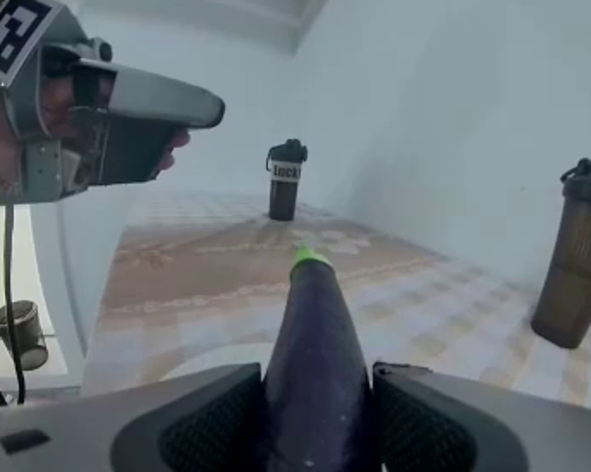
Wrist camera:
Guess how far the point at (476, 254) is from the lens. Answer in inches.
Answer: That's 18.5 inches.
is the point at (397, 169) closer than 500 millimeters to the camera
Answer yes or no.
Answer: No
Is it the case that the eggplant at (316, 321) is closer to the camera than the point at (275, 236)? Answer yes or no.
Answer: Yes
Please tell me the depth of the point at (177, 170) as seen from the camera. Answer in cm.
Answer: About 102.6 centimeters.
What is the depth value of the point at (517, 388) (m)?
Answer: It's roughly 0.158 meters from the lens.
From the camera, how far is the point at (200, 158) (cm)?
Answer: I'd say 105.8 centimeters.
